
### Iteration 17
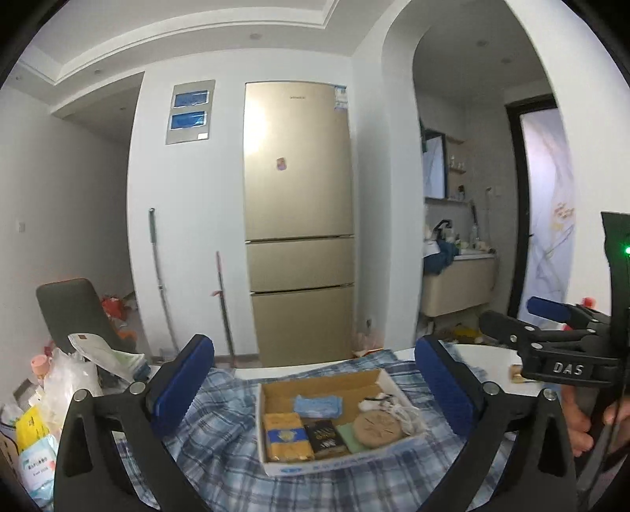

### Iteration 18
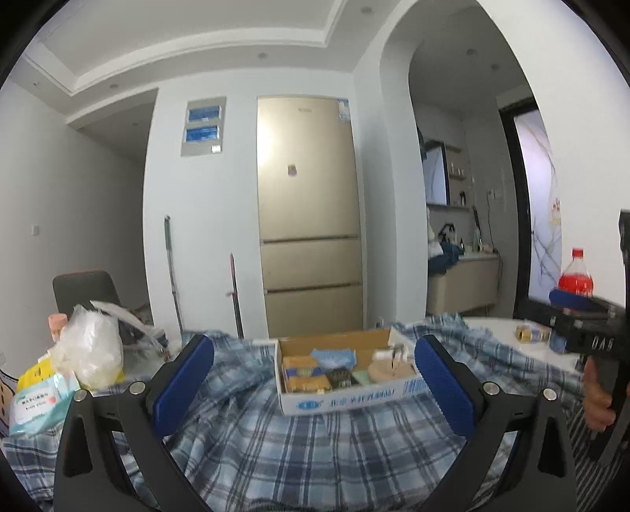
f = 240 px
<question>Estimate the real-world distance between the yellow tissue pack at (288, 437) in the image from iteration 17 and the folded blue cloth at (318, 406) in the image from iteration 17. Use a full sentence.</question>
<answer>distance from the yellow tissue pack at (288, 437) in the image from iteration 17 to the folded blue cloth at (318, 406) in the image from iteration 17 is roughly 9.8 centimeters</answer>
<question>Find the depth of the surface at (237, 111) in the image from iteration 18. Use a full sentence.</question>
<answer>The surface at (237, 111) in the image from iteration 18 lies at roughly 150.9 centimeters from the camera.</answer>
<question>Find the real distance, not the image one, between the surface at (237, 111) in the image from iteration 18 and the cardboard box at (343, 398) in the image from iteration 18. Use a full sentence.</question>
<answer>The distance from the surface at (237, 111) in the image from iteration 18 to the cardboard box at (343, 398) in the image from iteration 18 is 193.2 centimeters.</answer>
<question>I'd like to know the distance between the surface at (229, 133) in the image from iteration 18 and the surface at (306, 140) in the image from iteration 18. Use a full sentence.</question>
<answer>A string stretched from the surface at (229, 133) in the image from iteration 18 to the surface at (306, 140) in the image from iteration 18 would measure 77.0 centimeters.</answer>
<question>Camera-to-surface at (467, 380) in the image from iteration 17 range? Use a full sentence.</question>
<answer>Measured from the camera, the surface at (467, 380) in the image from iteration 17 is 6.8 centimeters away.</answer>
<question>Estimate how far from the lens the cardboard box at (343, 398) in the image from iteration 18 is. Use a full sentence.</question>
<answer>Seen from the camera, the cardboard box at (343, 398) in the image from iteration 18 lies at a depth of 28.0 centimeters.</answer>
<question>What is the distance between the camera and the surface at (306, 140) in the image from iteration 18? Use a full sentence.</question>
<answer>The distance between the lens and the surface at (306, 140) in the image from iteration 18 is 114.4 centimeters.</answer>
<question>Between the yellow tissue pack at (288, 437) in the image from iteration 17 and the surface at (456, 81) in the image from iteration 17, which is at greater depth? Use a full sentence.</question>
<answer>Comparing the surface at (456, 81) in the image from iteration 17 and the yellow tissue pack at (288, 437) in the image from iteration 17, the more distant object is the surface at (456, 81) in the image from iteration 17.</answer>
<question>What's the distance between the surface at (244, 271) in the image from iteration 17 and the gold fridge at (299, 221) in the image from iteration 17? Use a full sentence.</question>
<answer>The surface at (244, 271) in the image from iteration 17 and the gold fridge at (299, 221) in the image from iteration 17 are 68.1 centimeters apart.</answer>
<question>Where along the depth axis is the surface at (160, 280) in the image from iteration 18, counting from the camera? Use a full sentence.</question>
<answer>Seen from the camera, the surface at (160, 280) in the image from iteration 18 lies at a depth of 152.7 centimeters.</answer>
